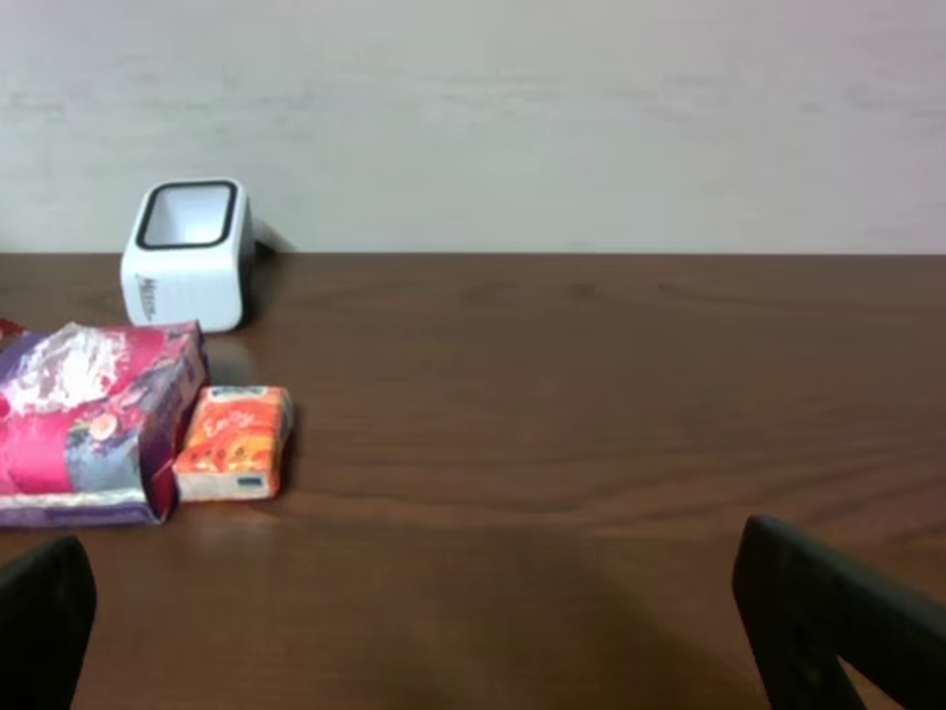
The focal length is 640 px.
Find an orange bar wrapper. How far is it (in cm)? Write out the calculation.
Location: (229, 462)
Opposite edges: (186, 444), (282, 444)
Apparent size = 282 − 186 = 96 px
Physical size ≈ 5.2 cm
Distance = focal length × physical size / apparent size = 640 × 5.2 / 96 = 34.7 cm
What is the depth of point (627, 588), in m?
0.28
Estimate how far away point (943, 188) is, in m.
0.54
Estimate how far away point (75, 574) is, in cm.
9.0
